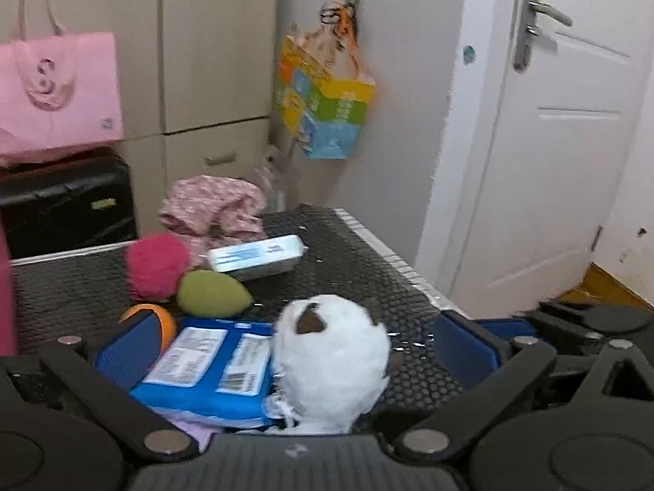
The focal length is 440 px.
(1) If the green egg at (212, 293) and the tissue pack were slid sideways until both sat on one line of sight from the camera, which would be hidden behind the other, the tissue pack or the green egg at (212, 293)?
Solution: The green egg
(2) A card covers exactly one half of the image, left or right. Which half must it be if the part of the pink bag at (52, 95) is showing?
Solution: Right
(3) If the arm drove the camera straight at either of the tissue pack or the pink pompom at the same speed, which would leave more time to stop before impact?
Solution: The pink pompom
